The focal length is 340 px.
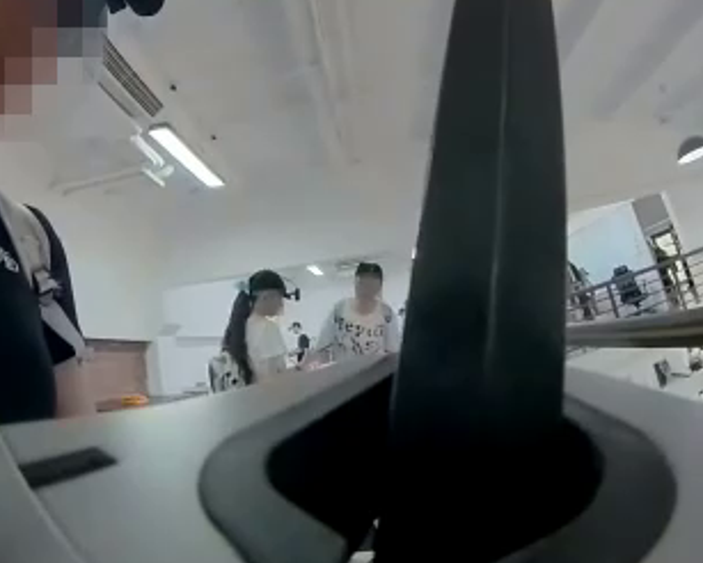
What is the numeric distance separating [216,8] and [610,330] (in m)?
3.019

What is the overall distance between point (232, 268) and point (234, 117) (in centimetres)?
208.1

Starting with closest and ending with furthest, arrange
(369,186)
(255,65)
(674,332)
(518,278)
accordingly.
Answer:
(518,278) → (674,332) → (255,65) → (369,186)

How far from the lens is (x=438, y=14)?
2290 mm

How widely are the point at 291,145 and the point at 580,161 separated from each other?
4.003 metres

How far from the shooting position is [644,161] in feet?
12.656

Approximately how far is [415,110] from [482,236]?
4.043 meters

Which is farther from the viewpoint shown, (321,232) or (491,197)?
(321,232)

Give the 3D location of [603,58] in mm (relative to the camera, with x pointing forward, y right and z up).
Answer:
(2712, 2847, 2479)

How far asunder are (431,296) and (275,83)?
343.6 cm

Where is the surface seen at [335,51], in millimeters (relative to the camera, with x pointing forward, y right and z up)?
(2575, -226, 1928)

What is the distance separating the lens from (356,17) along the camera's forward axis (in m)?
2.299

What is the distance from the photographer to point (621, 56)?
2636mm

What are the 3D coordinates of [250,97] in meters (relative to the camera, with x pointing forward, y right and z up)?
(3.071, -1.050, 1.700)

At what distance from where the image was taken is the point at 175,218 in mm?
4679

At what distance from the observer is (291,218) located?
4672 mm

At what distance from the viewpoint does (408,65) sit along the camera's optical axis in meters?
2.876

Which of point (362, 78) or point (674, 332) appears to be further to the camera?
point (362, 78)

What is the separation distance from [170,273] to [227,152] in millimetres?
1895

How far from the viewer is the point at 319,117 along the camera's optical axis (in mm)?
3461

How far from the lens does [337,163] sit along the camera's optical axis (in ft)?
14.645

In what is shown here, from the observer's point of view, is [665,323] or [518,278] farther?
[665,323]

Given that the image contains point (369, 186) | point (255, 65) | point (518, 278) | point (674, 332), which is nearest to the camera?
point (518, 278)
